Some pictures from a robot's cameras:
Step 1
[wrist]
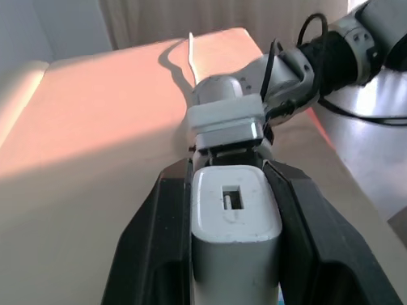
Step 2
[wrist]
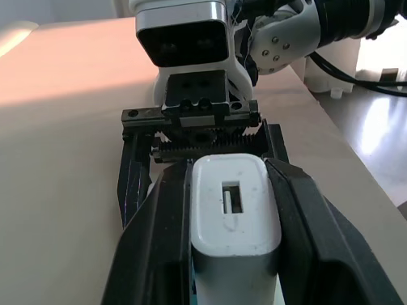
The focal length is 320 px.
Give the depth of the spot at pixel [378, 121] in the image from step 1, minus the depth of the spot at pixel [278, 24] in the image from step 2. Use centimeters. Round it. 11
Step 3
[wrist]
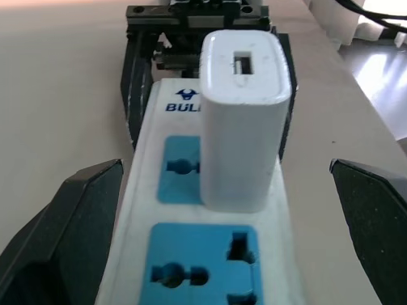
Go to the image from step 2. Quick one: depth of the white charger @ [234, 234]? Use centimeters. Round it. 7
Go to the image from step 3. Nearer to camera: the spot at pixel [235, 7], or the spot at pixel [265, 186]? spot at pixel [265, 186]
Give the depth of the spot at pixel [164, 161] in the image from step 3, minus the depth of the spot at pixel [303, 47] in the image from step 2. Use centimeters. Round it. -13
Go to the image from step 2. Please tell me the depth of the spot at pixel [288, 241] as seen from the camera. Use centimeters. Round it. 7
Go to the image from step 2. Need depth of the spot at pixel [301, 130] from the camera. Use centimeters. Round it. 25
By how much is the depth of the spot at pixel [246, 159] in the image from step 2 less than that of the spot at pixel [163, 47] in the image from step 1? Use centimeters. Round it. 53
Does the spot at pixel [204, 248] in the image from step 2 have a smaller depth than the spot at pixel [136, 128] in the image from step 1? Yes.
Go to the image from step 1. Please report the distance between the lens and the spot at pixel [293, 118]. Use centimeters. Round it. 37
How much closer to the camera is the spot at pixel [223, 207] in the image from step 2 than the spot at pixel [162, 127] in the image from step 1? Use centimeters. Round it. 32
